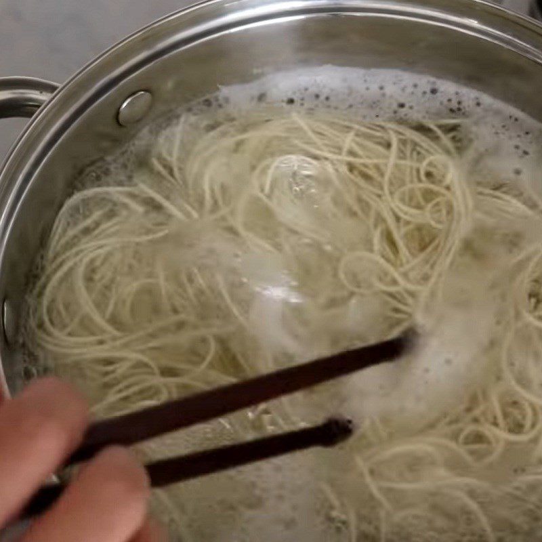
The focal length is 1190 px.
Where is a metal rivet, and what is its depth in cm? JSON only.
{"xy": [134, 108], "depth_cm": 55.1}
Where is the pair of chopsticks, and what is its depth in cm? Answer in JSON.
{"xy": [225, 406], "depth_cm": 41.8}
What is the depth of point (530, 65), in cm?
52.5
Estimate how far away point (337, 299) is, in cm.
54.3
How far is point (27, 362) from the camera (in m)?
0.529
